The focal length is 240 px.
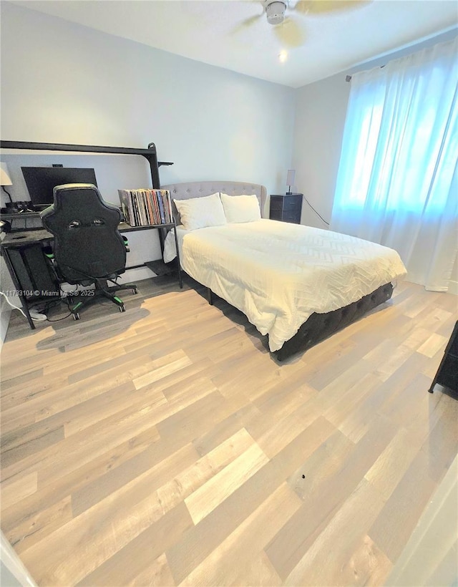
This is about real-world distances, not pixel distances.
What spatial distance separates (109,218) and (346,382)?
2112 millimetres

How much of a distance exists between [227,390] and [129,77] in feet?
10.5

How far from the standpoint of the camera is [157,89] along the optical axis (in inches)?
106

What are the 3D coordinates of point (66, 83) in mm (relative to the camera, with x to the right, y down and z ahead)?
(-1527, -1979, 2277)

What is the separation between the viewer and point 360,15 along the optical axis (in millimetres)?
2066

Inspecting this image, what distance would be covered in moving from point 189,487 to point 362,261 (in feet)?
6.03

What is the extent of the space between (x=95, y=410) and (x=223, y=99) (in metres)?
3.75

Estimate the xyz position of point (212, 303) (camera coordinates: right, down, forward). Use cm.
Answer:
(-17, 11, 250)

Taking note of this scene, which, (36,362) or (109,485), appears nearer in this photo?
(109,485)

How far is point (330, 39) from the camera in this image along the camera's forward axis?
8.01ft

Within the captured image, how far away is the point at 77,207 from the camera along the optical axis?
5.88ft

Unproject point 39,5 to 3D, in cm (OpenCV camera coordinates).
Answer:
(-155, -235, 197)

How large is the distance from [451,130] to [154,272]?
11.6 feet

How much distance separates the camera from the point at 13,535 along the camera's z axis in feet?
2.95

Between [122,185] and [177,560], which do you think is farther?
[122,185]

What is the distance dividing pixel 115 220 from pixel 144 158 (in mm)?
1291

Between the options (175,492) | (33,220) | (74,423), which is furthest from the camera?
(33,220)

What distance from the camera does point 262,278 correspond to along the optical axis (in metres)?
1.68

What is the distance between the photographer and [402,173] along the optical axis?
2.83 metres

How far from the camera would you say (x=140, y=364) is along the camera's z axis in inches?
67.4

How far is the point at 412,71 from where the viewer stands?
257cm

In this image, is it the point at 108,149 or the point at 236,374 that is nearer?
the point at 236,374

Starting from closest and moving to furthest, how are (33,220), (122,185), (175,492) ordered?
(175,492), (33,220), (122,185)
